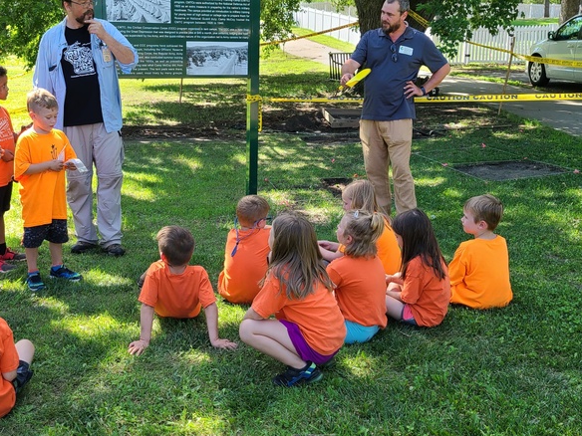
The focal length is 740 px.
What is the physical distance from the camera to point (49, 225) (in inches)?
203

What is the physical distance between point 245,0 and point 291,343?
196 inches

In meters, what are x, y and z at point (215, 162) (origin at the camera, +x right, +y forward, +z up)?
(-0.96, 9.33, 0.70)

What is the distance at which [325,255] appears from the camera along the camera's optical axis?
5019mm

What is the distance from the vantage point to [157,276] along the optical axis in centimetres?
438

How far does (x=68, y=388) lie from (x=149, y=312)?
65 cm

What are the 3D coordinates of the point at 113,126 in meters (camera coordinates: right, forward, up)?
(-1.41, 5.75, 0.72)

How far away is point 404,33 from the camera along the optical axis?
20.3 ft

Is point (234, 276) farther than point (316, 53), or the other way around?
point (316, 53)

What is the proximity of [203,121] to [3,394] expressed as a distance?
9.41 meters

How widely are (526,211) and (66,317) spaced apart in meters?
4.63

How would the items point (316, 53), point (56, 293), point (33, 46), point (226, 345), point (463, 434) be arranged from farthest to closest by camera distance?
point (316, 53)
point (33, 46)
point (56, 293)
point (226, 345)
point (463, 434)

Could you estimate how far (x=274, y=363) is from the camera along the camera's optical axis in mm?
4186

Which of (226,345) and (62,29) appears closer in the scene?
(226,345)

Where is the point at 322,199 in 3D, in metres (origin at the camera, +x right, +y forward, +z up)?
(0.32, 7.67, 0.19)

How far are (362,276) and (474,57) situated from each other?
78.7ft

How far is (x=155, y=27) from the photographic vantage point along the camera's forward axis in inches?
324

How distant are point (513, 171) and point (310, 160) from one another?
2501 millimetres

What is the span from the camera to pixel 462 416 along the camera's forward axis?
3.71 m

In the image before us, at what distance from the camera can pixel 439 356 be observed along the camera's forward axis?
4.34m

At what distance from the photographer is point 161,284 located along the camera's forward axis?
14.5ft

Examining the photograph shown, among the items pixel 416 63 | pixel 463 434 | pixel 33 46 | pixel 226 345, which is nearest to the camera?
pixel 463 434
